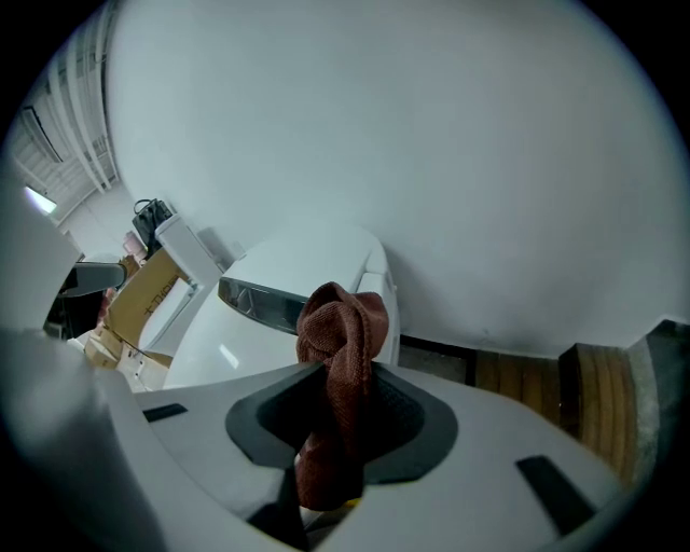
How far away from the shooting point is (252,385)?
65 mm

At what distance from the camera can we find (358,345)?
9.5 cm

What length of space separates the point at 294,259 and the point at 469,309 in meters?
0.406

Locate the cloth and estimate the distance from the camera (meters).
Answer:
[339, 344], 0.109 meters

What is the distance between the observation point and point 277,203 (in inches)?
14.25

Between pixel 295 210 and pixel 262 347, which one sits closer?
pixel 262 347

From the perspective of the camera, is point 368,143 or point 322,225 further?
point 322,225

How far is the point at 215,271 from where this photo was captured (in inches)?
25.98

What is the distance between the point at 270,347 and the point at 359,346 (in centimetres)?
14.1

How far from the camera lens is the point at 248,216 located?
448 mm

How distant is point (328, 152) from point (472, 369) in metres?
0.692

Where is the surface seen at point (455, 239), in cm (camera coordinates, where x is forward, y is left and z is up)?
(24.7, -19.0, 6.9)

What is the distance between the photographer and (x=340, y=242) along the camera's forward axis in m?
0.263

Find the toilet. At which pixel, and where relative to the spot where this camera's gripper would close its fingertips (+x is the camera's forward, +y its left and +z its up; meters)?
(292, 286), offset (0.096, 0.061, 0.045)

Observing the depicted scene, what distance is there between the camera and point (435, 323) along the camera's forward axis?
0.429 meters

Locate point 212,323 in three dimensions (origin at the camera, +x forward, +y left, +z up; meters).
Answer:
(0.249, 0.248, -0.082)

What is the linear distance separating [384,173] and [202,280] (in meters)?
0.835

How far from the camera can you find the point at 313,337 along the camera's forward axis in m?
0.111

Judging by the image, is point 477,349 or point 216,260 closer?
point 477,349
